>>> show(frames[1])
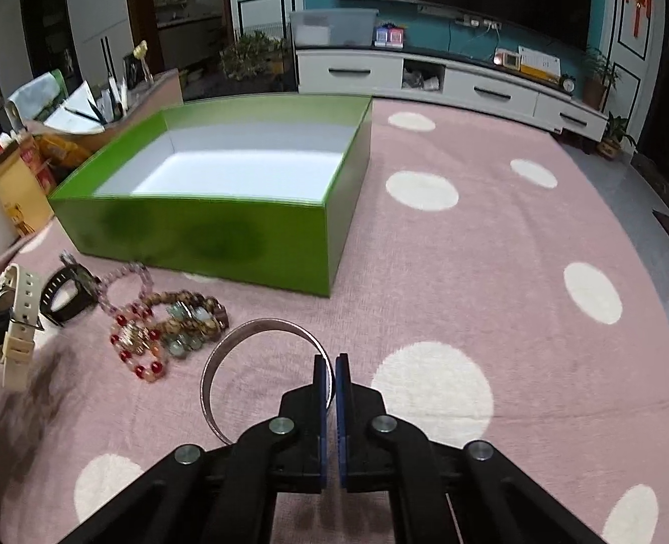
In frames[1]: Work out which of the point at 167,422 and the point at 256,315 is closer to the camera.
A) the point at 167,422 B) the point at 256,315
A
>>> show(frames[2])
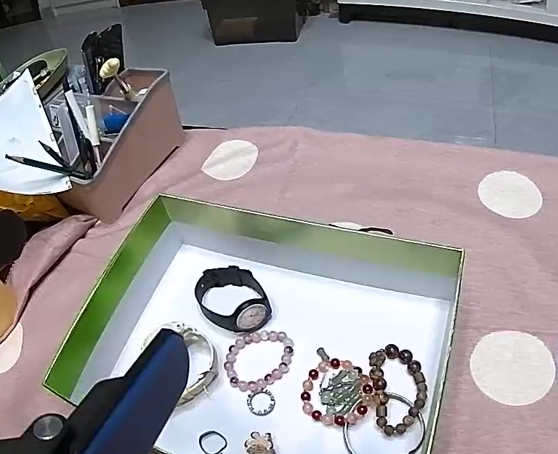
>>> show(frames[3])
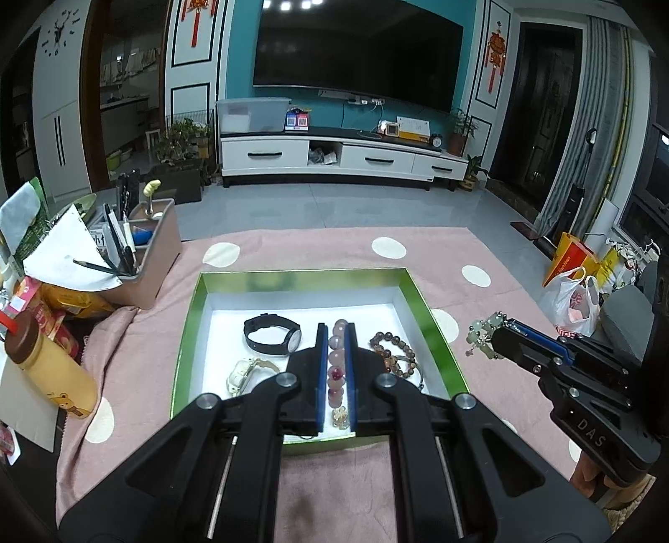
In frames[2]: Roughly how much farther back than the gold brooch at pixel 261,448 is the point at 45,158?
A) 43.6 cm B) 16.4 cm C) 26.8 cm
B
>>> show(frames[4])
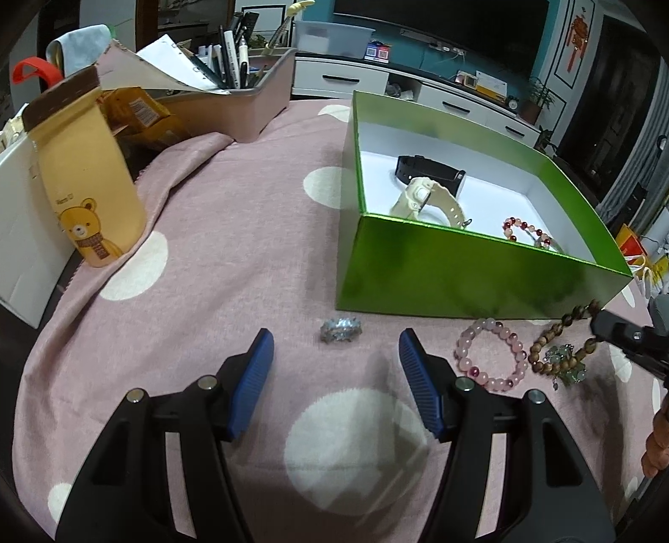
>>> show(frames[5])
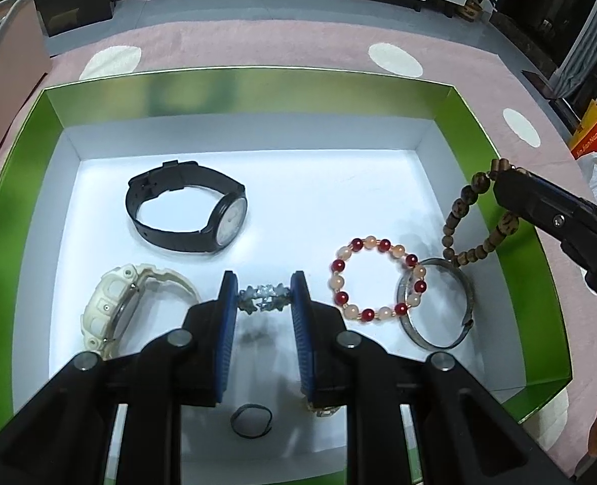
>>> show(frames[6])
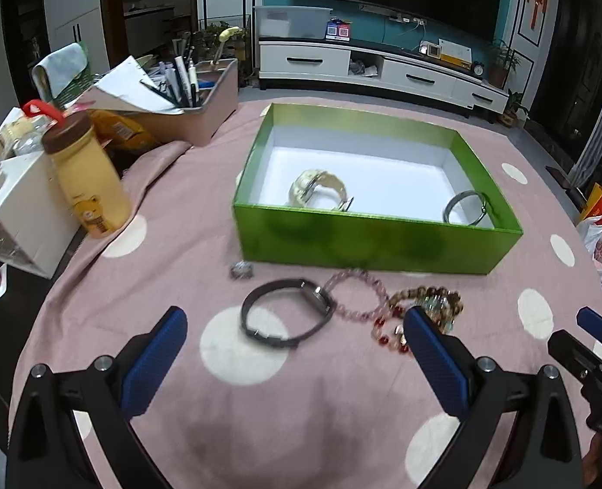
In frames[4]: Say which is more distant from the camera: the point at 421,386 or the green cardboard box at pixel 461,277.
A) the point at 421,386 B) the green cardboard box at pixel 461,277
B
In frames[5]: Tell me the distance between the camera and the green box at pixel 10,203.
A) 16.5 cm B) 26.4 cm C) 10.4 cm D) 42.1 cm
C
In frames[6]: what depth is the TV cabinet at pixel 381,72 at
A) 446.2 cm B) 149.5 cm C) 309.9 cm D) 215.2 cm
B
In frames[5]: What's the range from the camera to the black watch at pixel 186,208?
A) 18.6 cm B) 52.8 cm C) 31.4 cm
A
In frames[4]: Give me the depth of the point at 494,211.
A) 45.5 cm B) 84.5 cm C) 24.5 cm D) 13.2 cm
C
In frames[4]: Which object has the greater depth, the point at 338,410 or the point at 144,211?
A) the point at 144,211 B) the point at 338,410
A
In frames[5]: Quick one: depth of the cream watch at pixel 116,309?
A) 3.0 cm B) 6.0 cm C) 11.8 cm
C
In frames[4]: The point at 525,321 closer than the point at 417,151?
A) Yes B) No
A
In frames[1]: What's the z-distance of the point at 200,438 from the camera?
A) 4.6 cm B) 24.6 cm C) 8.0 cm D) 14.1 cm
D
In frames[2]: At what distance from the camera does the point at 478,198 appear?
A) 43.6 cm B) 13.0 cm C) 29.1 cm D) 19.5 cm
A
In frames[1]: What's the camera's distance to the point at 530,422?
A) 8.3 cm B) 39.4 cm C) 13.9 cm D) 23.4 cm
C
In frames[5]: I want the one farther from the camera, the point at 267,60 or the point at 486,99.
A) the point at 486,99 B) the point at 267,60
A
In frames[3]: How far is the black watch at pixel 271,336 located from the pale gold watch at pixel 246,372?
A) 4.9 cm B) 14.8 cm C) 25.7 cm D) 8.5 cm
D
